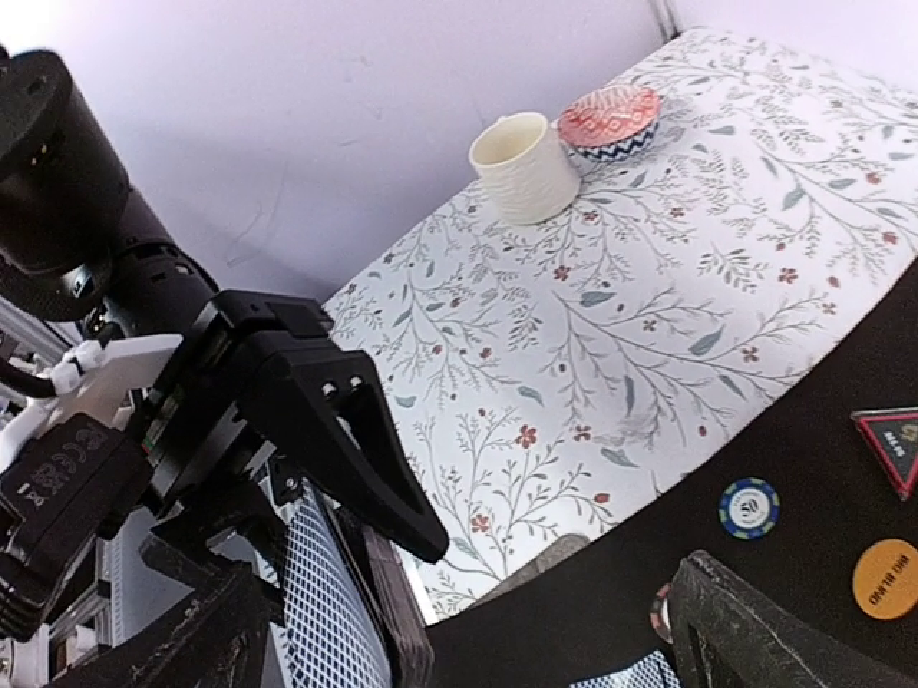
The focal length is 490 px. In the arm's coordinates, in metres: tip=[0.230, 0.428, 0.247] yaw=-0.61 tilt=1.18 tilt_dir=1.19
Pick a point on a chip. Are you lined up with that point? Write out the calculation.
Chip: pixel (750, 505)
Going straight down, the gripper lands at: (651, 629)
Offset right in the image ≈ 0.077 m
Offset up in the image ≈ 0.062 m
Image right, in the arm's axes = (cos(yaw), sin(yaw)) = (cos(-0.61), sin(-0.61)) = (0.820, -0.573)
Image up, in the arm's axes = (-sin(yaw), cos(yaw)) = (0.573, 0.820)
Move = offset right × image right + offset up × image up = 0.077 × (0.820, -0.573) + 0.062 × (0.573, 0.820) = (0.099, 0.007) m
Goal = tip + move = (0.230, 0.428) + (0.099, 0.007) = (0.329, 0.435) m
Length of the move = √(0.099² + 0.007²) = 0.099 m
Lined up (within 0.02 m)? 0.099 ≥ 0.02, so no
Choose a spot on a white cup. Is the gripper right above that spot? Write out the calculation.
White cup: pixel (531, 179)
Going straight down, the gripper lands at: (651, 629)
Offset right in the image ≈ -0.012 m
Offset up in the image ≈ 0.396 m
Image right, in the arm's axes = (cos(yaw), sin(yaw)) = (cos(-0.61), sin(-0.61)) = (0.820, -0.573)
Image up, in the arm's axes = (-sin(yaw), cos(yaw)) = (0.573, 0.820)
Move = offset right × image right + offset up × image up = -0.012 × (0.820, -0.573) + 0.396 × (0.573, 0.820) = (0.217, 0.332) m
Goal = tip + move = (0.230, 0.428) + (0.217, 0.332) = (0.447, 0.760) m
Length of the move = √(0.217² + 0.332²) = 0.397 m
Lined up (within 0.02 m)? 0.397 ≥ 0.02, so no
